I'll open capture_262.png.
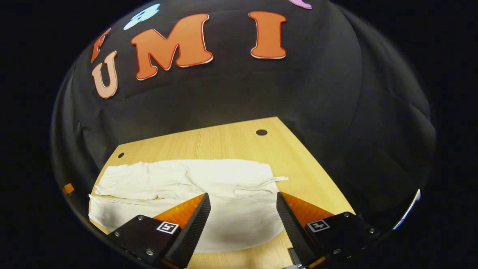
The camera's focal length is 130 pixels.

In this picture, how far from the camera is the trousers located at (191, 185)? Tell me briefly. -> About 37.0 centimetres.
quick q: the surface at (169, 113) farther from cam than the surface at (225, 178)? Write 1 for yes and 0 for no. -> 1
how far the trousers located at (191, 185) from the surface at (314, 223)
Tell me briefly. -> 38.4 centimetres
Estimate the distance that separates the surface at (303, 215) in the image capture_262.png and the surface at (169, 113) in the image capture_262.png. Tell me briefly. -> It's about 64.5 centimetres.
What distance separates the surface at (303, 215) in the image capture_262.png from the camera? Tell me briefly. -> 8.3 centimetres, roughly.
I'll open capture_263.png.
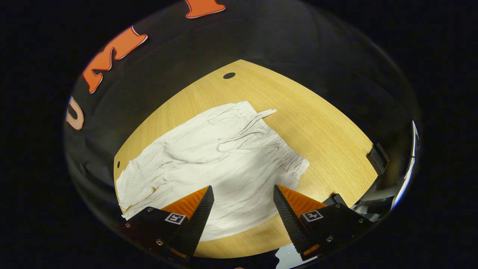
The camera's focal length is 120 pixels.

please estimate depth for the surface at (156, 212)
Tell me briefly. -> Looks like 6.6 centimetres.
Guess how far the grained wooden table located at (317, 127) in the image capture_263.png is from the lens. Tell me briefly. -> It's roughly 22.7 centimetres from the lens.
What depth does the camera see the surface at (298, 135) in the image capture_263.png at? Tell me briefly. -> It's roughly 23.9 centimetres from the lens.
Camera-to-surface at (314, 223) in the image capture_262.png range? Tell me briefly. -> About 6.2 centimetres.
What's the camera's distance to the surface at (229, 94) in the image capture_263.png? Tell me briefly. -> Somewhere near 37.2 centimetres.
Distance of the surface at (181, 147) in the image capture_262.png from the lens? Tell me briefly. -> About 58.8 centimetres.
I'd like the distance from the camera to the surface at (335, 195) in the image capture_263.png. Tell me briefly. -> That's 15.4 centimetres.
